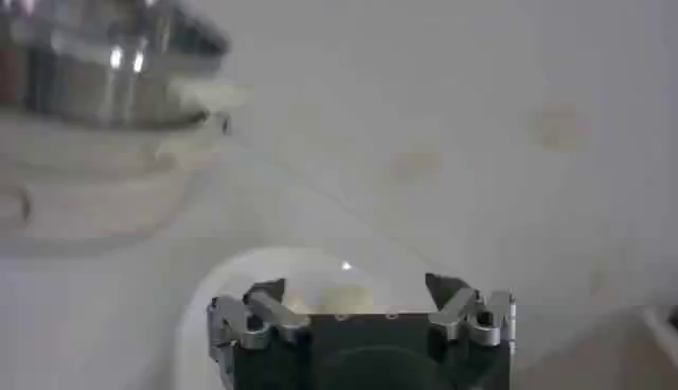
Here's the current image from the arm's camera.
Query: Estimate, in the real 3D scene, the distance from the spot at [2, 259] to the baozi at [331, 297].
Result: 33.0 cm
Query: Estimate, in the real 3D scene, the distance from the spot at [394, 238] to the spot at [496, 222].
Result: 18.5 cm
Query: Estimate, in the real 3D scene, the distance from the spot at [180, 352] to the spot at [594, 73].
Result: 61.8 cm
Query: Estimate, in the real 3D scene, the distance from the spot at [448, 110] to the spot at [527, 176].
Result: 16.7 cm
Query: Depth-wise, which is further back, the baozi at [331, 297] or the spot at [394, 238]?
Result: the spot at [394, 238]
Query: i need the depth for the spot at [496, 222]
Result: 60.3 cm
